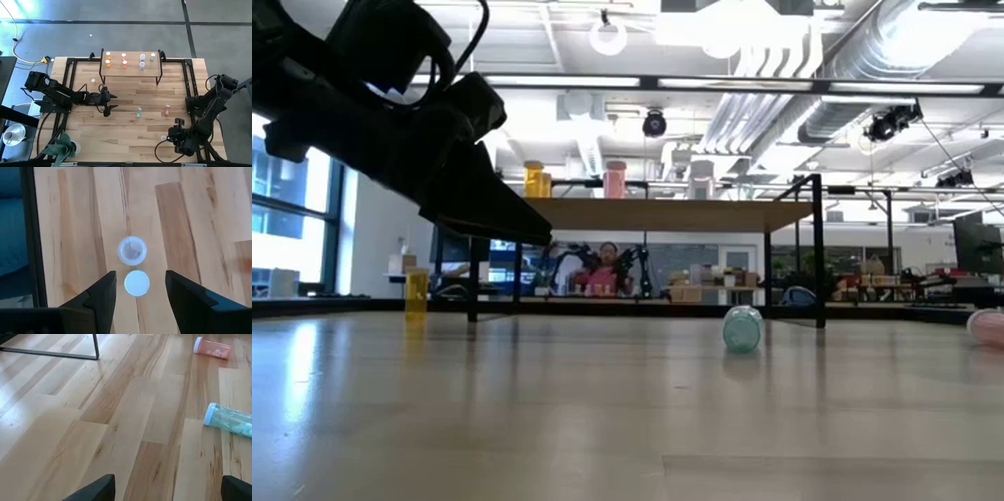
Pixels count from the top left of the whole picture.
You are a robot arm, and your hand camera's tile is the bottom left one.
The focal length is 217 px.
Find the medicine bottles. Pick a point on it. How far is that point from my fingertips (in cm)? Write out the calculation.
Where the fingertips would meet: at (173, 486), depth ≈ 11.0 cm
Medicine bottles: at (234, 421), depth ≈ 24.0 cm
Forward = object depth - fingertip depth = 24.0 - 11.0 = 13.0 cm
Right of the fingertips ≈ 8.0 cm
Down from the fingertips ≈ -4.9 cm
Distance = sqrt(forward^2 + right^2 + down^2) = sqrt(13.0^2 + 8.0^2 + (-4.9)^2) = 16.0 cm
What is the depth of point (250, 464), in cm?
21.9
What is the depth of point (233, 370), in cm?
35.0
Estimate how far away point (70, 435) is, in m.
0.244
